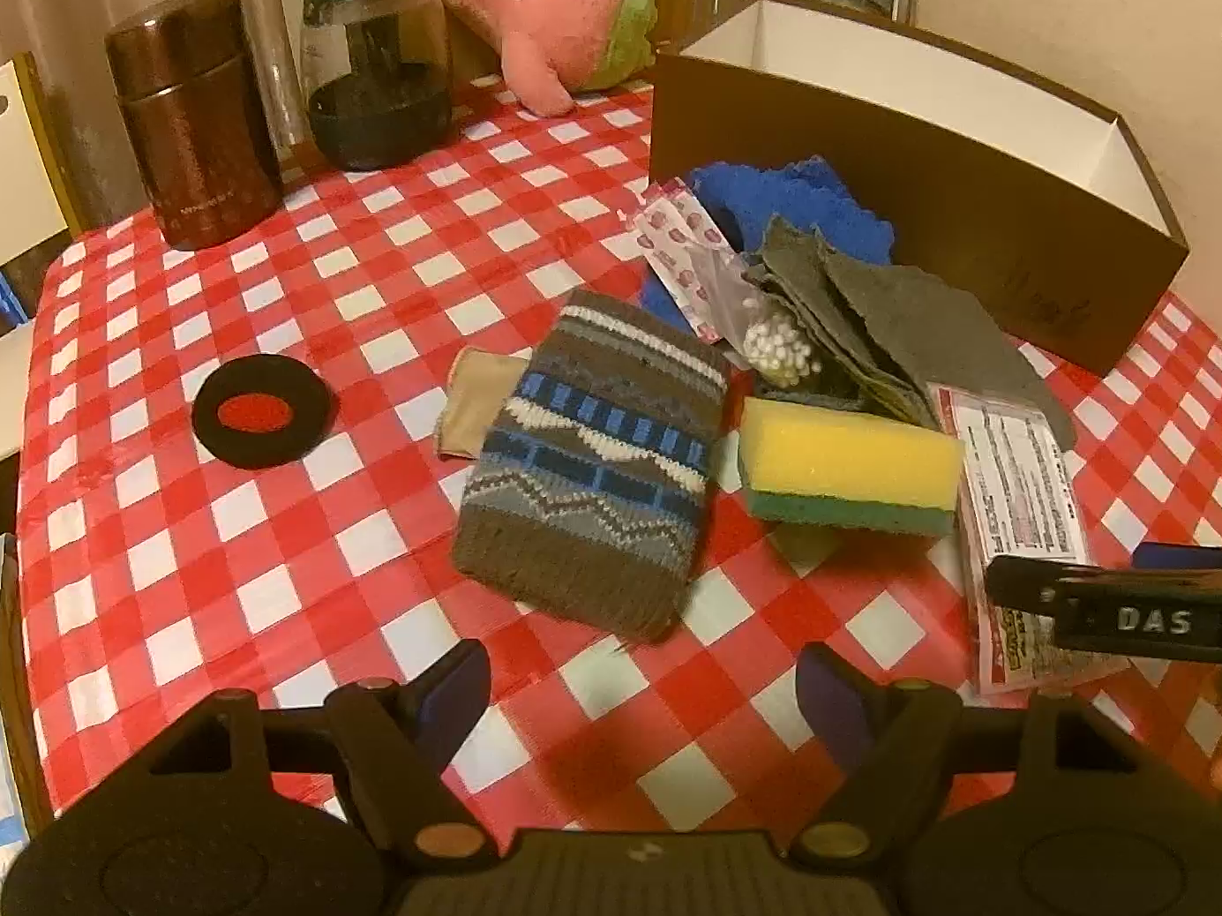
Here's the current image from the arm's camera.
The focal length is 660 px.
**The yellow sponge: how wide? Tell me briefly.**
Something like 3.7 cm.

**I'd like the distance from the camera to the blue cloth located at (807, 191). Tell me briefly.**
31.0 cm.

**Distance of the small beige cloth located at (484, 379) relative to the yellow sponge located at (813, 467)? Tell me briefly.**
Looks like 15.3 cm.

**What's the z-distance of the yellow sponge from the camera? Tell me briefly.**
Roughly 20.4 cm.

**Let me know the depth of the brown metal canister. Tell me briefly.**
The brown metal canister sits about 27.8 cm away.

**How far away from the viewer does the small beige cloth located at (484, 379) sit? Tell me briefly.**
Roughly 28.4 cm.

